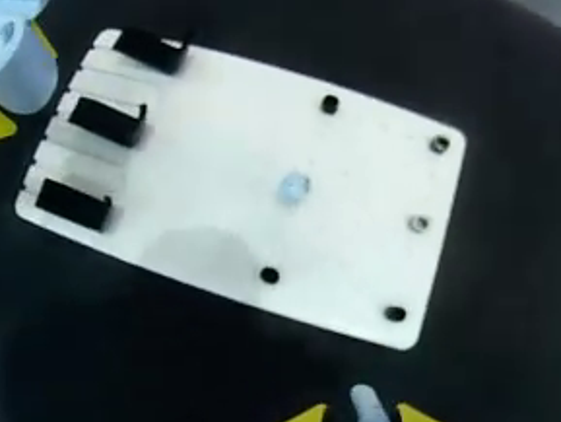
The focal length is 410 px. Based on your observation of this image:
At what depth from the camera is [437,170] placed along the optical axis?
26.5 cm

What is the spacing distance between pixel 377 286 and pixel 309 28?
20.0cm

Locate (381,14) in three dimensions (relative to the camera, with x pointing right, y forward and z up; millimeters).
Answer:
(73, 302, 162)

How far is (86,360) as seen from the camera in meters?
0.243

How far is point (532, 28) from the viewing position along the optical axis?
11.93 inches

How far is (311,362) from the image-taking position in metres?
0.242

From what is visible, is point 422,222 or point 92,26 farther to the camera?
point 92,26

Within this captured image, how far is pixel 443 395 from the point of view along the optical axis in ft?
0.767

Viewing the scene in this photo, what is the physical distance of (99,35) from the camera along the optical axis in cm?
29.4

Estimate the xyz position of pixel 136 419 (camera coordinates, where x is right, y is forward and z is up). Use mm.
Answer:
(-102, 235, -129)

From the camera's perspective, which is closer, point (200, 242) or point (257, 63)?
point (200, 242)

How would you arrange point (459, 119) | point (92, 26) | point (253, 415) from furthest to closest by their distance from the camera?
point (92, 26), point (459, 119), point (253, 415)

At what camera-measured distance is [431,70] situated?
28.9 centimetres

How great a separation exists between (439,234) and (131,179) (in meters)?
0.209

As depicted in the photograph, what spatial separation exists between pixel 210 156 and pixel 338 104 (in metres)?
0.090

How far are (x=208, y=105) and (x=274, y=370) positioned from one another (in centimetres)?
17.9

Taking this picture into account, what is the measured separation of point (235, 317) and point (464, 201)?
0.565 feet

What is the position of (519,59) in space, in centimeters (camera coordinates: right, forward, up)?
(19.5, 29.4, 13.8)

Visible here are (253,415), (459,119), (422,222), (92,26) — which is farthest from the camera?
(92,26)

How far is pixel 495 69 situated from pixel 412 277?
190mm

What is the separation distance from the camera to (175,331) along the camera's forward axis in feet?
0.811

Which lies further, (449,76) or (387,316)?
(449,76)

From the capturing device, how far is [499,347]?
0.240m
